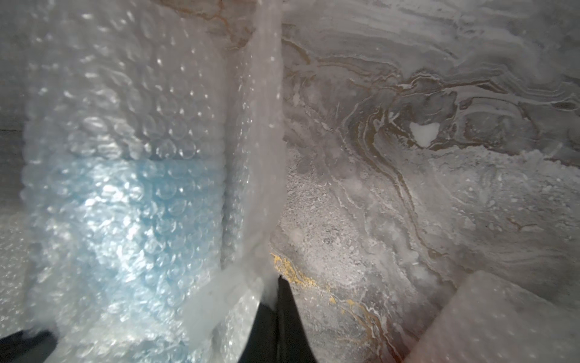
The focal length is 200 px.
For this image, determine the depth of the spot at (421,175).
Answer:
160mm
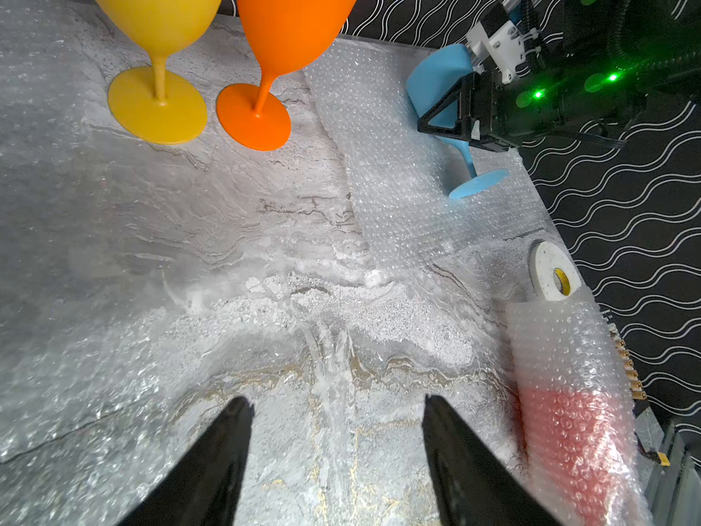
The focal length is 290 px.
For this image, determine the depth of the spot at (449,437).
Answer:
81mm
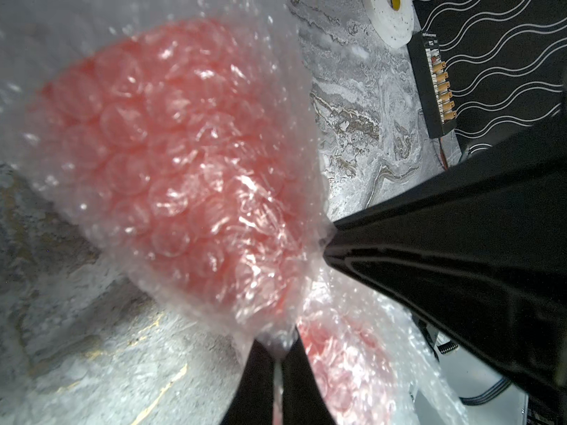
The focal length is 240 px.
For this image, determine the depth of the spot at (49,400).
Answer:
107mm
